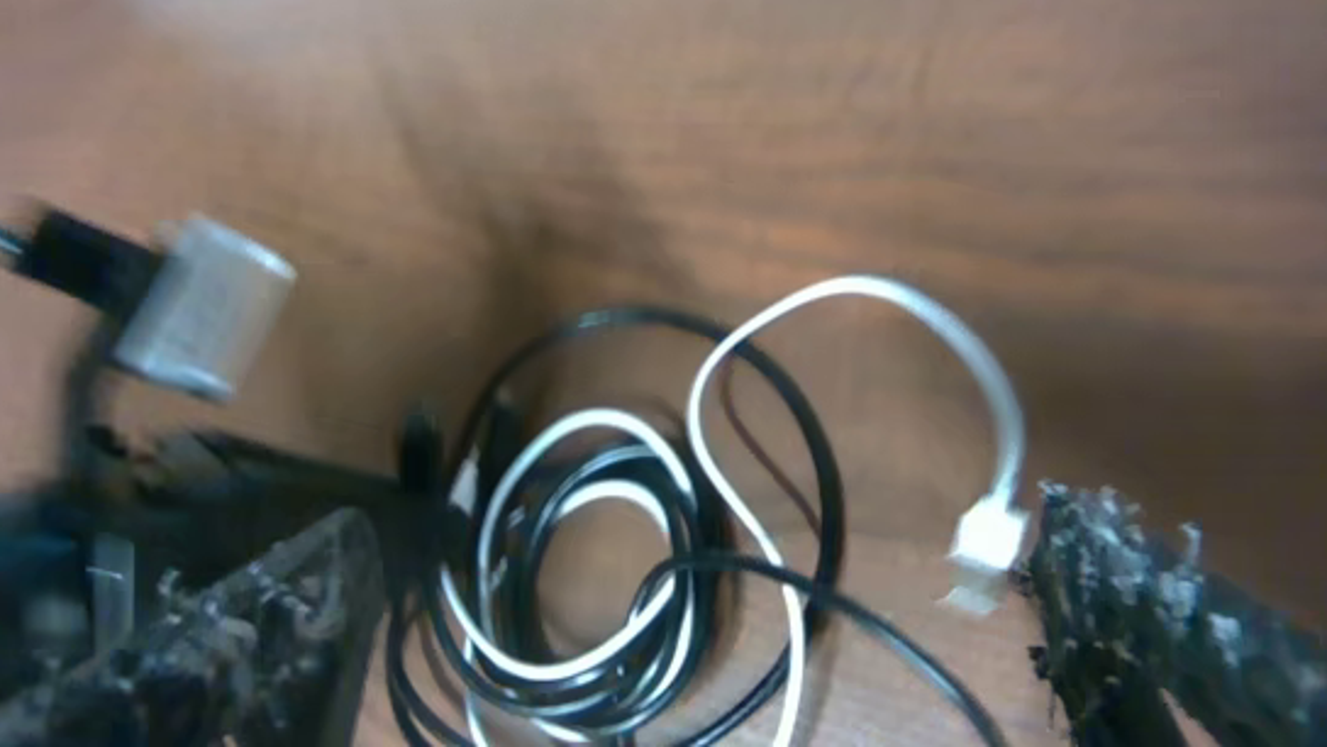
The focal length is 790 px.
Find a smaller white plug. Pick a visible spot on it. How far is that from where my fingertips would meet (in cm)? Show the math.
Where the fingertips would meet: at (686, 595), depth: about 9.5 cm
Smaller white plug: at (991, 530), depth: about 21.6 cm
Forward = object depth - fingertip depth = 21.6 - 9.5 = 12.1 cm
Right of the fingertips: about 8.3 cm
Down from the fingertips: about 2.7 cm
Straight-line distance = sqrt(forward^2 + right^2 + down^2) = sqrt(12.1^2 + 8.3^2 + 2.7^2) = 14.9 cm
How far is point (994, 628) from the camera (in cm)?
20.6
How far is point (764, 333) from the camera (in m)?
0.268
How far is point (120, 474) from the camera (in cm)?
20.4
